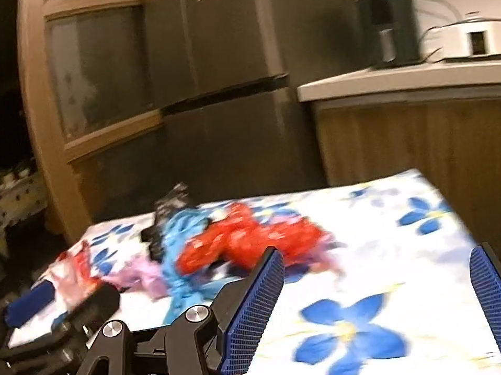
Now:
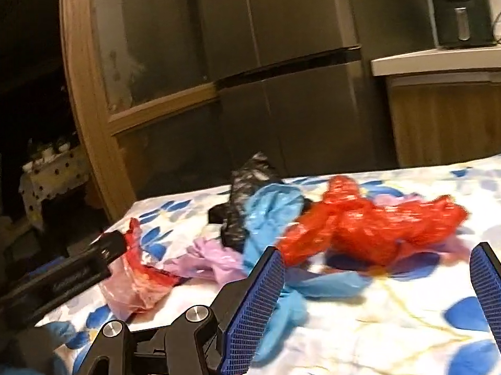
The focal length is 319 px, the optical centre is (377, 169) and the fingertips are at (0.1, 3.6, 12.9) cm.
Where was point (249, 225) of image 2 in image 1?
[165, 243]
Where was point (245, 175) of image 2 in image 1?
[166, 203]
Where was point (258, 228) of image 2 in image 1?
[171, 245]
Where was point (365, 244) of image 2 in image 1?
[245, 256]
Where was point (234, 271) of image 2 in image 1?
[156, 279]
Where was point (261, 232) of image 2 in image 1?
[173, 247]
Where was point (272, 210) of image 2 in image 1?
[182, 231]
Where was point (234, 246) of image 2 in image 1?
[157, 259]
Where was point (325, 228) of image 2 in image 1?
[214, 244]
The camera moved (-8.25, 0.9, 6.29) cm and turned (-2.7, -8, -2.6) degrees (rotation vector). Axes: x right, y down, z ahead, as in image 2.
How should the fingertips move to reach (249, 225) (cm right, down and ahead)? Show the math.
Match in image 1: (165, 243)
Lens distortion: too large to triangulate
Depth ~ 25.6 cm
Right of the camera ~ -11.1 cm
Down from the camera ~ 4.8 cm
Offset = (right, down, depth) - fingertips = (-11.1, 4.8, 25.6) - (0.1, 3.6, 12.9) = (-11.2, 1.2, 12.7) cm
Would closing now pinch that exact spot? no
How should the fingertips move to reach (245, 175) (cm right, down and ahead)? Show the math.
Match in image 1: (166, 203)
Lens distortion: too large to triangulate
Depth ~ 31.5 cm
Right of the camera ~ -13.9 cm
Down from the camera ~ 0.6 cm
Offset = (right, down, depth) - fingertips = (-13.9, 0.6, 31.5) - (0.1, 3.6, 12.9) = (-14.0, -3.0, 18.6) cm
Would closing now pinch that exact spot? no
